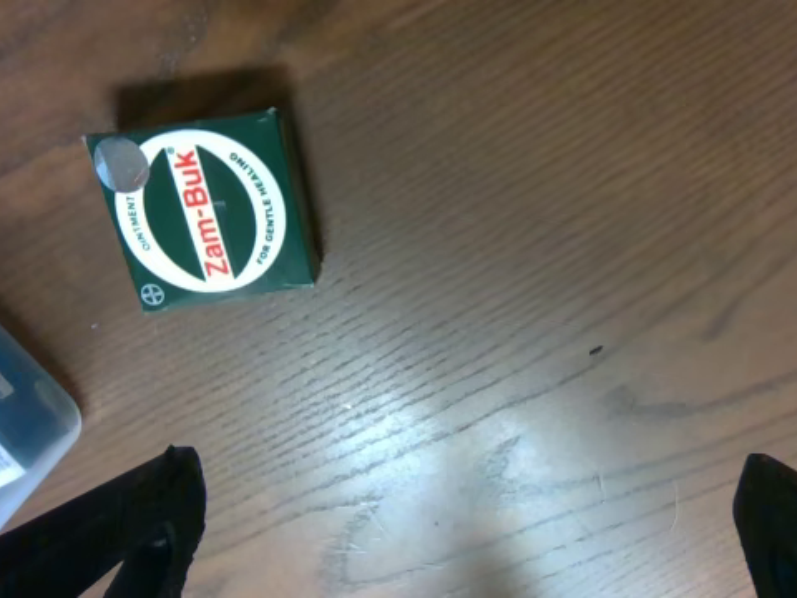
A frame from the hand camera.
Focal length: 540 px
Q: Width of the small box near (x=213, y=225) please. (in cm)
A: Looks like 6.3cm.
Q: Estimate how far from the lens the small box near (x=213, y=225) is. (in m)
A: 0.183m.
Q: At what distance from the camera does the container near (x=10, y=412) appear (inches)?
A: 8.0in, roughly.
